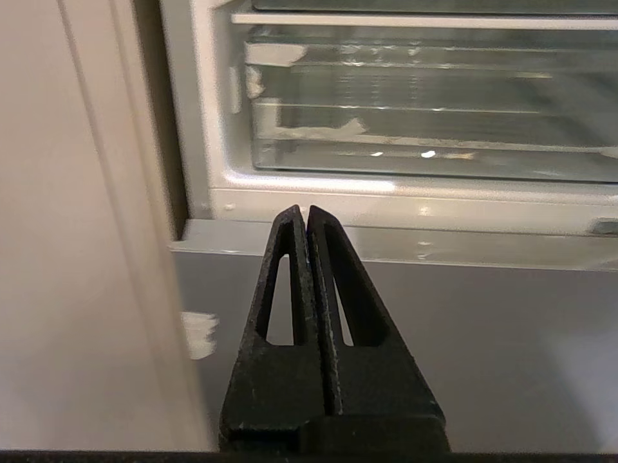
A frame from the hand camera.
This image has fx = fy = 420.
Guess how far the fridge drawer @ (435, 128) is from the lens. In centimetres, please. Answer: 44.5 centimetres or so.
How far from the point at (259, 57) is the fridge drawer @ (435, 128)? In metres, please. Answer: Roughly 0.194 metres.
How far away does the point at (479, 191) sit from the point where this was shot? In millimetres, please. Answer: 470 millimetres.
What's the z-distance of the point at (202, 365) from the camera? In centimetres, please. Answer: Maybe 55.0 centimetres.
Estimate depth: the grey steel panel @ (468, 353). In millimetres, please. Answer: The camera is 511 millimetres from the grey steel panel @ (468, 353).
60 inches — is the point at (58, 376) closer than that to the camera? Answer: yes
